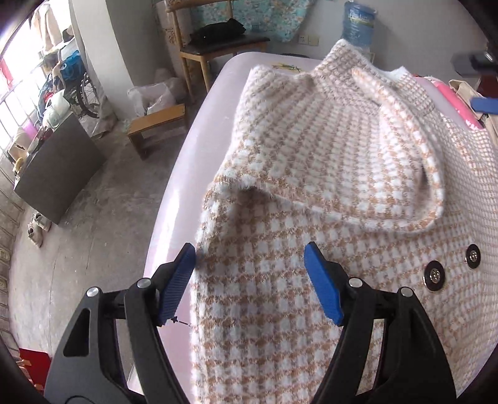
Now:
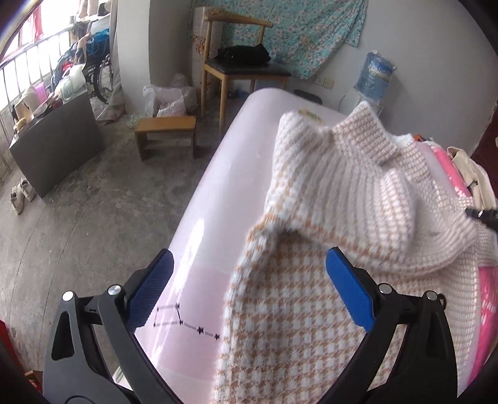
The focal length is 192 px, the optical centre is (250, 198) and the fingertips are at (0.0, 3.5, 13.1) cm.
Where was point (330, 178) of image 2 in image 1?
[307, 124]
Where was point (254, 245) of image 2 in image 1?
[207, 214]
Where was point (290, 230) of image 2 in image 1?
[245, 188]
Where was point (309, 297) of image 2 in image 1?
[298, 269]
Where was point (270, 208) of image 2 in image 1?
[220, 168]
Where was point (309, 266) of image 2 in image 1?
[293, 229]
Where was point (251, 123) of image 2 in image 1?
[220, 89]
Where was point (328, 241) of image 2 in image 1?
[297, 199]
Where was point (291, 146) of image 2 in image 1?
[253, 97]
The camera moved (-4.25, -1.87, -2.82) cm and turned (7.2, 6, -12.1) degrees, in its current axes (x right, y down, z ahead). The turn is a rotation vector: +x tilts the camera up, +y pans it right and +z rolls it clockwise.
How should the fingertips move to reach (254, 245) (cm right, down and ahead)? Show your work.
Same point in image 1: (207, 214)
Lens distortion: small
With the camera's turn undone = (207, 214) rotated by (-7.2, -6, 12.1) degrees = (179, 227)
Disparity in x = 179 - 254 = -75 px
Pixels from centre = 179 - 250 = -71 px
Depth = (focal length × move right - pixels from centre × move ahead) / disparity = (192 × (-4.25) - (-71) × (-2.82)) / (-75) = (-816 - 200.22) / (-75) = -1016.22 / (-75) = 13.5 cm
Right of the camera = (x - centre x) × depth / focal length = (254 - 250) × 13.5 / 192 = 0.3 cm
Down from the camera = (y - centre y) × depth / focal length = (245 - 198) × 13.5 / 192 = 3.3 cm
From the fingertips = (right, down, depth) - fingertips = (0.3, 3.3, 13.5) - (0.0, 3.5, 13.1) = (0.3, -0.2, 0.4) cm
Between the fingers? maybe
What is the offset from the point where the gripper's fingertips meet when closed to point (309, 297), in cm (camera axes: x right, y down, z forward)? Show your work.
Same point in image 1: (298, 269)
Lens distortion: too large to triangulate
Depth by eye ≈ 13.8 cm
Right of the camera ≈ 4.9 cm
Down from the camera ≈ 8.2 cm
From the fingertips = (right, down, depth) - fingertips = (4.9, 8.2, 13.8) - (0.0, 3.5, 13.1) = (4.9, 4.7, 0.7) cm
Between the fingers? no
